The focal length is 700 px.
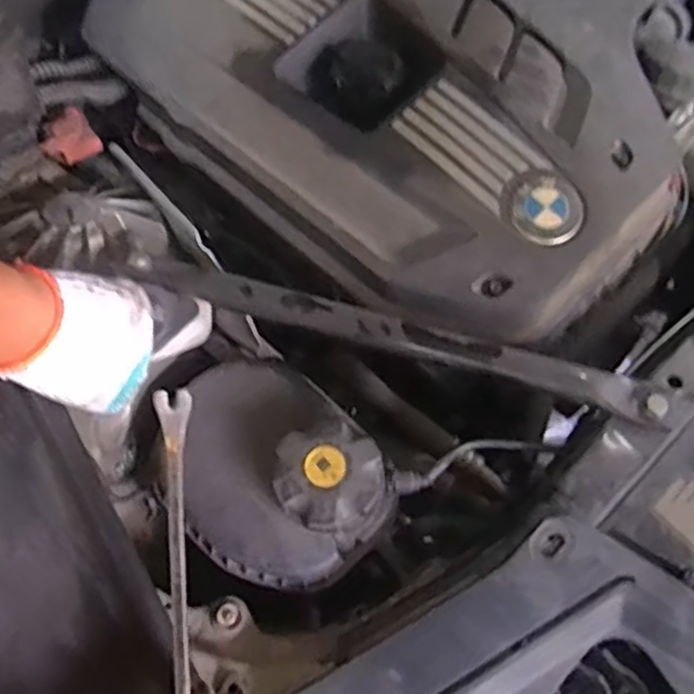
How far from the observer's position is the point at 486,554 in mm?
516

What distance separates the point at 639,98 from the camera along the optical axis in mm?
663

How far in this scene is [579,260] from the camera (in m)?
0.611

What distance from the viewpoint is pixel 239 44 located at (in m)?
0.685

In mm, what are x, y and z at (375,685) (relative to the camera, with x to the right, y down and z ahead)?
(19, 227, 468)

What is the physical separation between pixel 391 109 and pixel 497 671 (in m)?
0.480

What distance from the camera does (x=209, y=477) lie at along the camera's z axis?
542mm

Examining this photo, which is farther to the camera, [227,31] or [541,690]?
[227,31]

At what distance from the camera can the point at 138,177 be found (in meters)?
0.614

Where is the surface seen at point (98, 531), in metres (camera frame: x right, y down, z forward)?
(-0.172, 0.127, 0.483)

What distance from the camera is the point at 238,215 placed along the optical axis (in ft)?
2.868

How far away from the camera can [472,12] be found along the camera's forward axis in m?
0.697

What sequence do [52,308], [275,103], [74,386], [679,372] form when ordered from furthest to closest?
[275,103], [679,372], [74,386], [52,308]

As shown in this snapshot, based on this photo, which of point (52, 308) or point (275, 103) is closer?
point (52, 308)

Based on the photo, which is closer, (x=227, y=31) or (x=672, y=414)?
(x=672, y=414)

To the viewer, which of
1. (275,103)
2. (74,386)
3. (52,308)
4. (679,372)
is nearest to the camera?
(52,308)

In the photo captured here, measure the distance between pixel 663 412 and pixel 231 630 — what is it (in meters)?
0.370

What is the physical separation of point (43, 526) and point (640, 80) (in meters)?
0.649

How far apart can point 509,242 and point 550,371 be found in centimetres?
13.0

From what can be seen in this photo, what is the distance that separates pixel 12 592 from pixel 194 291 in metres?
0.256

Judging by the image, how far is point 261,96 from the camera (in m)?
0.679

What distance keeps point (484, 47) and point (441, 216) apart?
188 mm

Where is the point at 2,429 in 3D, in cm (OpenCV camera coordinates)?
(-24.5, 5.8, 49.6)
